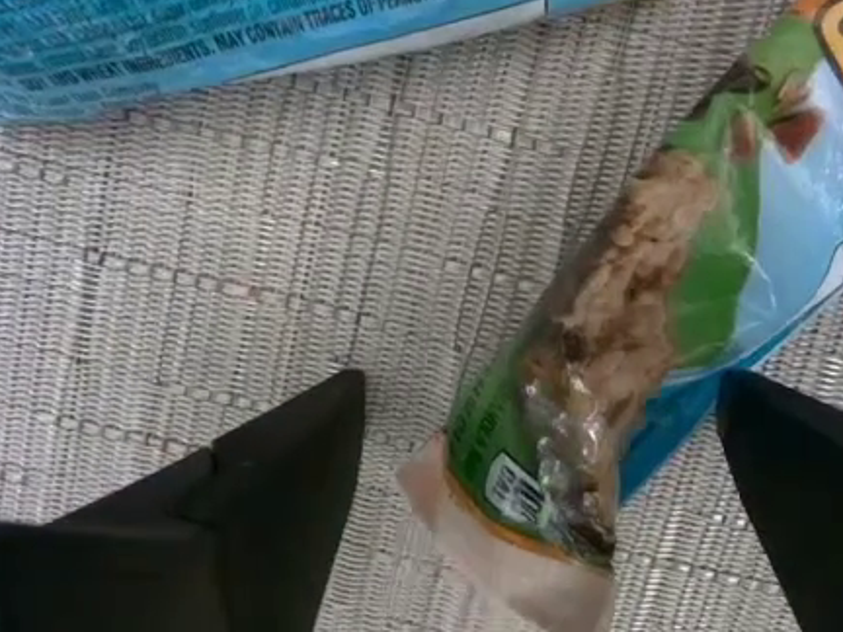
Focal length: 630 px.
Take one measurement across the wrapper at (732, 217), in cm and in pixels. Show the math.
Real span: about 3.6 cm
Edge pixels: (657, 150), (825, 299)
Apparent span = sqrt((825 - 657)^2 + (299 - 150)^2) = 225 px
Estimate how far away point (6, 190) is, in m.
0.109
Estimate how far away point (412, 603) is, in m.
0.125
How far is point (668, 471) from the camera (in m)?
0.120
